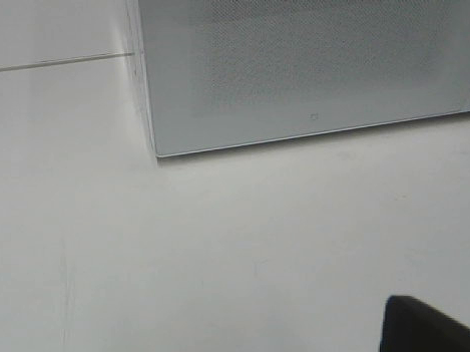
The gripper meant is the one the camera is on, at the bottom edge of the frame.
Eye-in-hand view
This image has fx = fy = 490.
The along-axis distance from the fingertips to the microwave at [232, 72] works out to 376 mm.
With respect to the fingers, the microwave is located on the right.
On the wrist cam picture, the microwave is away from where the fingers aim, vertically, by 36 mm up.
